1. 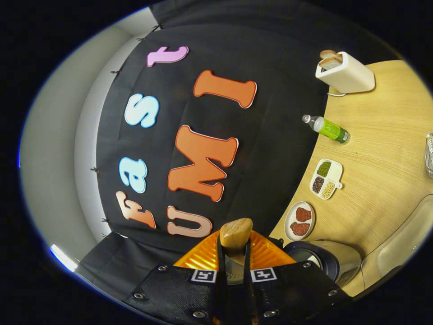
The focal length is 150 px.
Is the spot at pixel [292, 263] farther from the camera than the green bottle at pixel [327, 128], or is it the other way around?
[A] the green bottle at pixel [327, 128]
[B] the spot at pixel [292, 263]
A
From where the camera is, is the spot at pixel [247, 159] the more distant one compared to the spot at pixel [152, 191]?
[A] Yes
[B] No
B
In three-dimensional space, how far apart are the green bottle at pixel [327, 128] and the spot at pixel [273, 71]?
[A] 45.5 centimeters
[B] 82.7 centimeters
A
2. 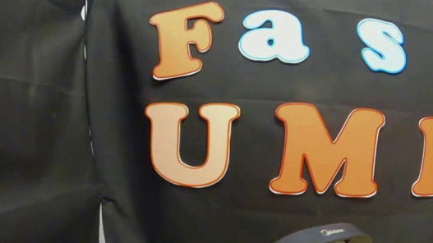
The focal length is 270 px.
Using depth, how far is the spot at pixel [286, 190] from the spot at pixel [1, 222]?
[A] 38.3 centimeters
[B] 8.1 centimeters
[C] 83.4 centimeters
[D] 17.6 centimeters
C
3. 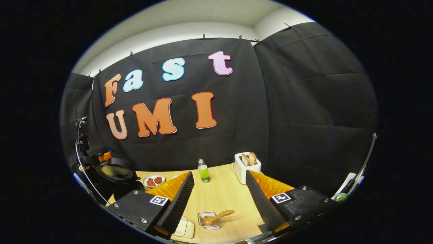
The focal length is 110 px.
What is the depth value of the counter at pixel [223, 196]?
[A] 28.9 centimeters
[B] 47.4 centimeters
B
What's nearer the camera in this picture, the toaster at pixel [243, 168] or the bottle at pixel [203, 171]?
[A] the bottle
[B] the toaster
B
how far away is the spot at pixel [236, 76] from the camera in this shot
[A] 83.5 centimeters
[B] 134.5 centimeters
A
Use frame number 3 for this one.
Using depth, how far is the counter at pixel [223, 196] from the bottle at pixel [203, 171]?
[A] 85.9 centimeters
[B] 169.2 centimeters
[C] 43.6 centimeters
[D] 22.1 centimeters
D
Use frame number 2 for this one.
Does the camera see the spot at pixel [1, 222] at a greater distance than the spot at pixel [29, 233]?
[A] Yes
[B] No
B
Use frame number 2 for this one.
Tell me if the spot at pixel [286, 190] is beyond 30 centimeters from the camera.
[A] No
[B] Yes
B
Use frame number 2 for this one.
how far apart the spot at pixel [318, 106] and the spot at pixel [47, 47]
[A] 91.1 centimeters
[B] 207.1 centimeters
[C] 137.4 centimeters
A
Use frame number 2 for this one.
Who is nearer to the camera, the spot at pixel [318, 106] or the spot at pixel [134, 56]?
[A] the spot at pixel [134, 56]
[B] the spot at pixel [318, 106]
B
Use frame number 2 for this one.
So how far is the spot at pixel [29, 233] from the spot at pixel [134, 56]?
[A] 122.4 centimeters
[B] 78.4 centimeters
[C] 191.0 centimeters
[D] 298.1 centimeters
B
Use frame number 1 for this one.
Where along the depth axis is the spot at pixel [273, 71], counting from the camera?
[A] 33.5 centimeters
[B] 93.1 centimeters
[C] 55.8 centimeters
C
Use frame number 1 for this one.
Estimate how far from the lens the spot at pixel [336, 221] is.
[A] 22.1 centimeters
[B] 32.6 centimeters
B
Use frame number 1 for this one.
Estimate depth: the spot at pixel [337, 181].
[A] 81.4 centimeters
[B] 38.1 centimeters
B
